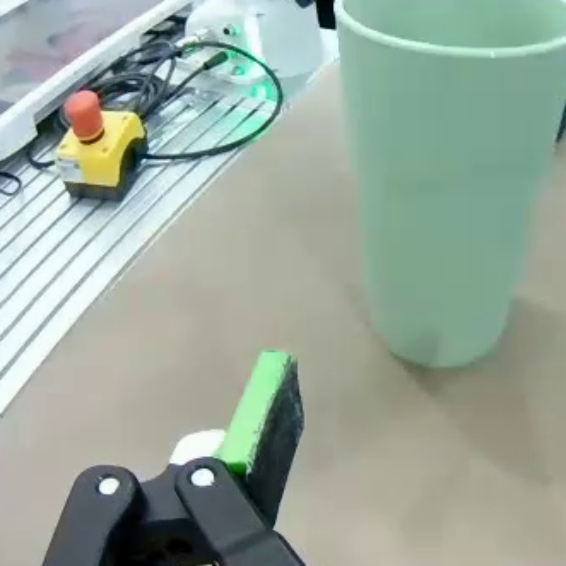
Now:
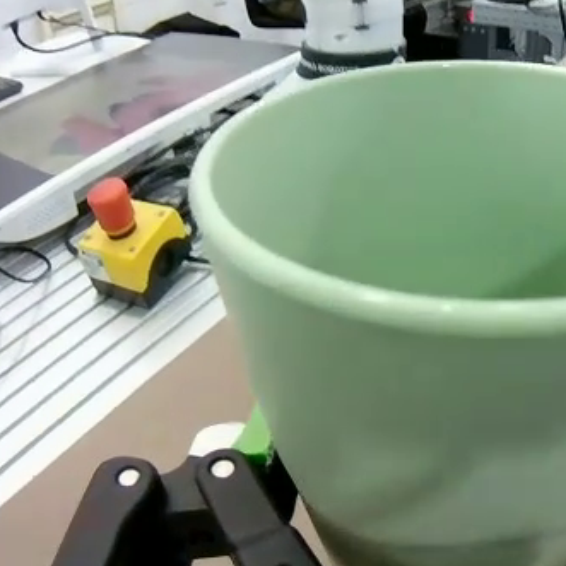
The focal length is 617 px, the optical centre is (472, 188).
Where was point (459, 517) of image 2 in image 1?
[455, 137]
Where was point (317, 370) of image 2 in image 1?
[407, 67]
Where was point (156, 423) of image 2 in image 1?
[193, 240]
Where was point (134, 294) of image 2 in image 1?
[107, 190]
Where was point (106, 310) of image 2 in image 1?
[82, 208]
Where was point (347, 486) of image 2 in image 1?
[407, 133]
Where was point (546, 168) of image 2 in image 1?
[469, 15]
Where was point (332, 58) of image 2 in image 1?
out of view
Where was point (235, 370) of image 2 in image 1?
[243, 198]
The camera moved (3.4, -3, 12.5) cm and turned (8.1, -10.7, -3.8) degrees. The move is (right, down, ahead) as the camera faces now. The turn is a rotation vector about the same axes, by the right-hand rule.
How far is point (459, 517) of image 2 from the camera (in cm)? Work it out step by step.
Match in image 1: (455, 137)
Lens distortion: too large to triangulate
Depth by eye ≈ 7.3 cm
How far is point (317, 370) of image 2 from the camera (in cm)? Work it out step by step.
Match in image 1: (407, 67)
Lens distortion: too large to triangulate
Depth by eye ≈ 6.4 cm
